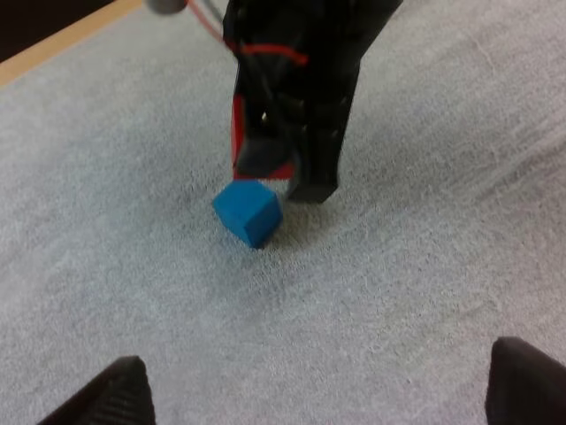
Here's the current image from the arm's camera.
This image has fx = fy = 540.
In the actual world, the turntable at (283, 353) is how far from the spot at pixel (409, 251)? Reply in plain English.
I don't see any turntable in this image.

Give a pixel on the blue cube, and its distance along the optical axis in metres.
(248, 212), 0.438 m

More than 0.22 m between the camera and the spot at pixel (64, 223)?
yep

